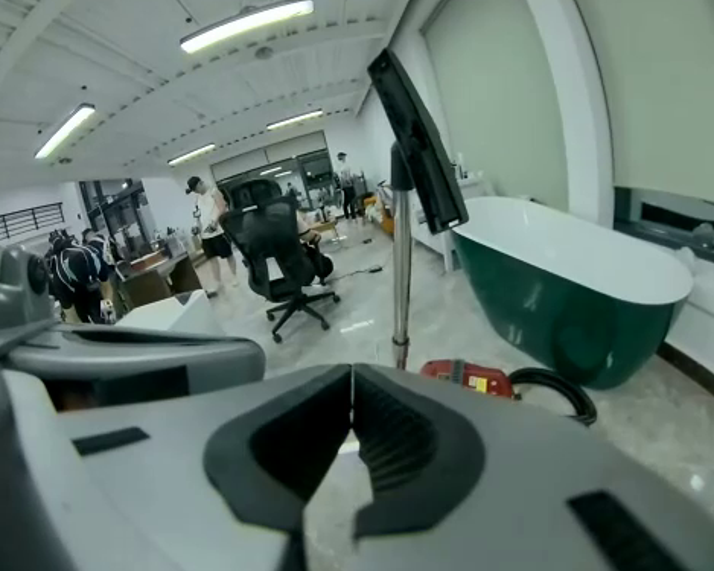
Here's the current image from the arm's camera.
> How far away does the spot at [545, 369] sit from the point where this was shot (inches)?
About 36.2in.
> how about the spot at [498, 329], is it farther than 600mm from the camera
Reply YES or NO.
YES
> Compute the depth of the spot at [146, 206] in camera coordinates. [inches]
155.3in, roughly.
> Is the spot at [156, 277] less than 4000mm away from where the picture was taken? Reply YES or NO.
YES
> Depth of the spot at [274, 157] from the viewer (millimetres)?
It's 4030mm away.
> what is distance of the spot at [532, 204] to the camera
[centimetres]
The depth is 118.6cm.
